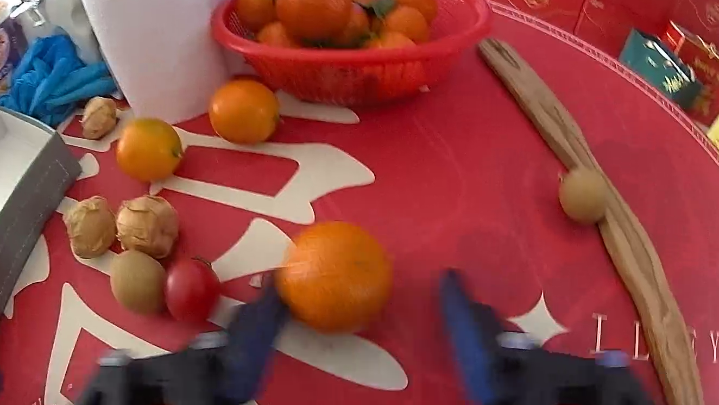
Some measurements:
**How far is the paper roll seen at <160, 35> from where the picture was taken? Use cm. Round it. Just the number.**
14

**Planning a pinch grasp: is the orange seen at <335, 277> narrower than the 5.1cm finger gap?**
Yes

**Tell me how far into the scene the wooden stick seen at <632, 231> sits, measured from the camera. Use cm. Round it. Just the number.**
13

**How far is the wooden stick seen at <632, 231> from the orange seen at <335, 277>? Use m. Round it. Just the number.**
0.15

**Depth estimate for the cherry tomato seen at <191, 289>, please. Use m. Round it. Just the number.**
0.10

